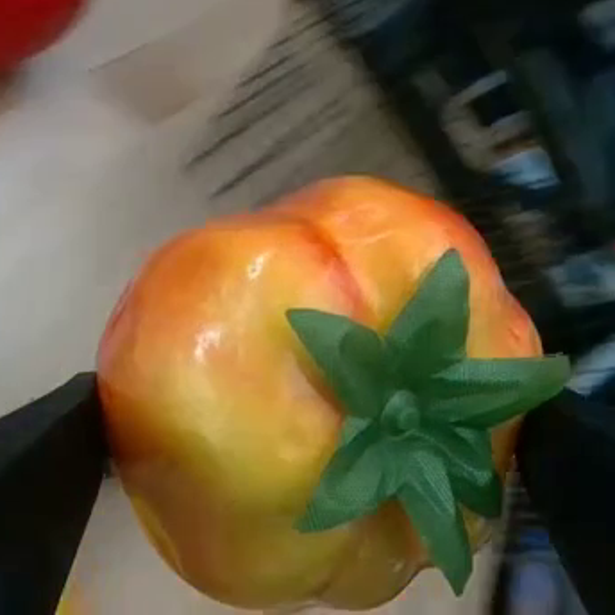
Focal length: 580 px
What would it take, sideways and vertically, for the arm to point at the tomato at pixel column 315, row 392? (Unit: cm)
Right: 0.1 cm, up: 1.4 cm

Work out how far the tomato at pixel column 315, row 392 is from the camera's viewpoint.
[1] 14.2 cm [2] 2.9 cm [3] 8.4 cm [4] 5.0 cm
3

